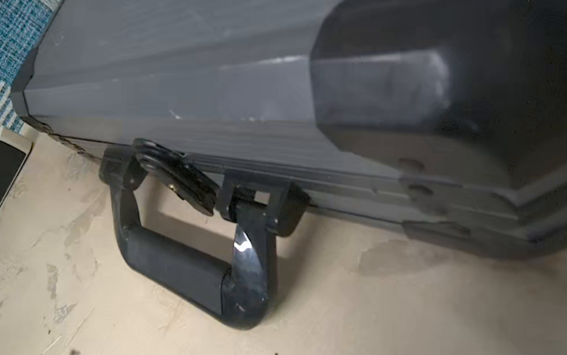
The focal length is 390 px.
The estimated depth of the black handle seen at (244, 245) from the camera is 175 millimeters.
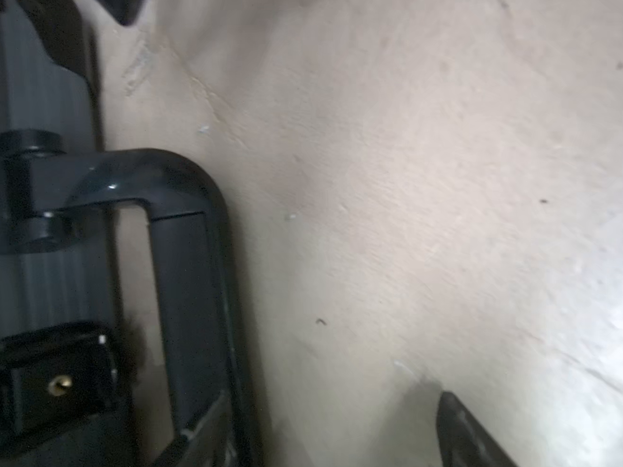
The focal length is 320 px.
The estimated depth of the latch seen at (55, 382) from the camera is 114 millimeters.
